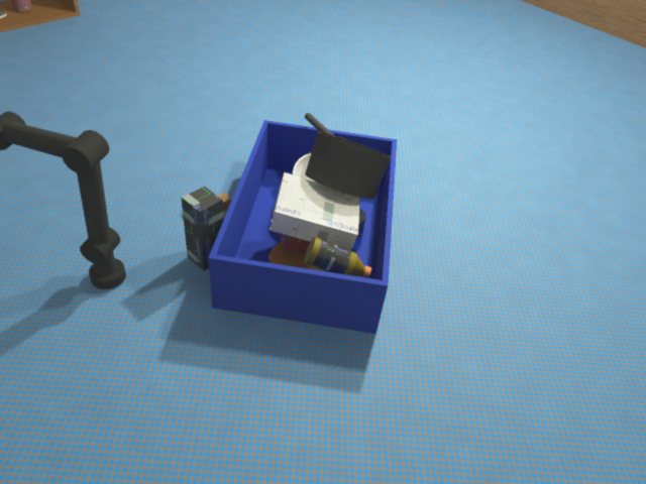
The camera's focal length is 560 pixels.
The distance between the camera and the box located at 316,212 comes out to 1.36 m.
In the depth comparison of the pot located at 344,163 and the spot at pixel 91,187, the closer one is the spot at pixel 91,187.
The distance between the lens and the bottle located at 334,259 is 1.32 m.
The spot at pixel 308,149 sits 1.72 m from the camera.
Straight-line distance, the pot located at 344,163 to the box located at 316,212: 0.14 m.
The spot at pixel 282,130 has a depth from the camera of 1.69 m.
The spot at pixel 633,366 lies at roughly 1.34 m from the camera.
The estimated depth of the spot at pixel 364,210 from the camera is 1.68 m.
